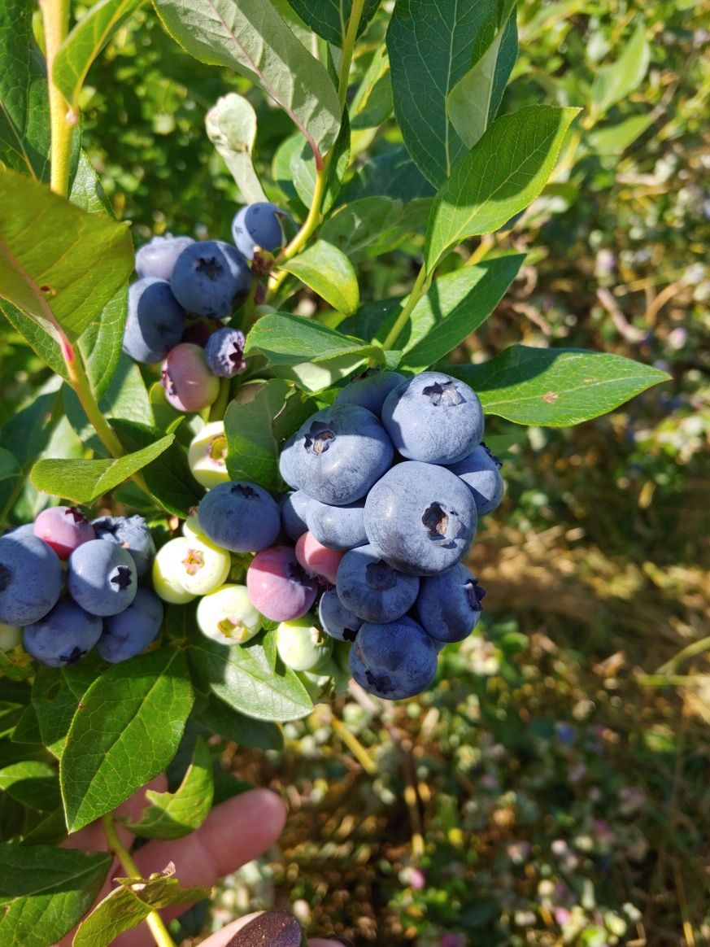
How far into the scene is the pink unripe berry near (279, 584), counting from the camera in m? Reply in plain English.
I'd estimate 0.162 m.

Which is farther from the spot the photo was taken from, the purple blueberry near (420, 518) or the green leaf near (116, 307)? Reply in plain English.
The green leaf sits farther back.

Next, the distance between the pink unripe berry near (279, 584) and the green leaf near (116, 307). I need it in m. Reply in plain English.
0.059 m or so.

